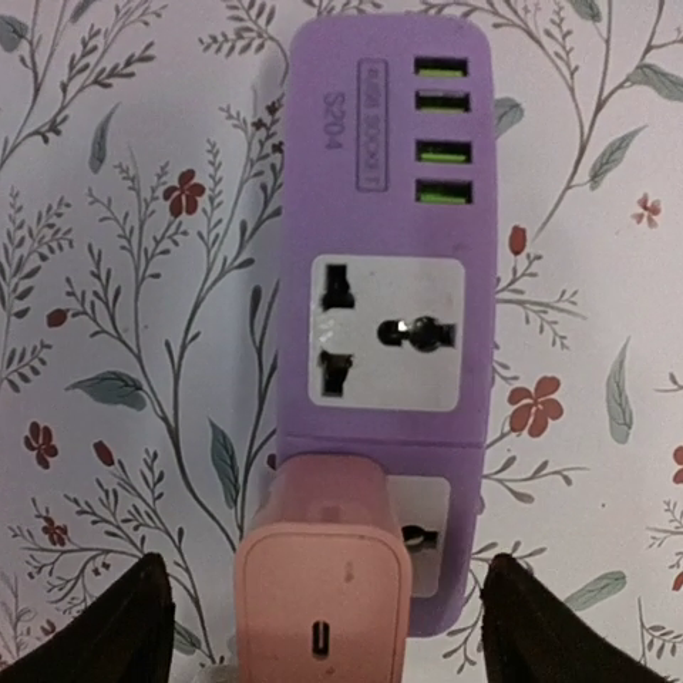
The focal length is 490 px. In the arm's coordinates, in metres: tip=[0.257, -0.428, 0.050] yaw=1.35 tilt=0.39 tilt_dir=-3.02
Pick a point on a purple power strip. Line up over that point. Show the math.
Purple power strip: at (356, 121)
Where the gripper would land: (327, 585)
Error right in the picture ~ 0.004 m
Error up in the picture ~ 0.099 m
Picture right, in the arm's axes = (cos(yaw), sin(yaw)) = (cos(1.35), sin(1.35)) = (0.219, 0.976)
Picture up, in the arm's axes = (-sin(yaw), cos(yaw)) = (-0.976, 0.219)
Move = error right * picture right + error up * picture up = 0.004 * (0.219, 0.976) + 0.099 * (-0.976, 0.219) = (-0.096, 0.026) m
New position = tip + move = (0.257, -0.428) + (-0.096, 0.026) = (0.161, -0.402) m
Length of the move = sqrt((-0.096)**2 + 0.026**2) = 0.099 m
Lined up already (within 0.02 m)? 0.099 >= 0.02, so no
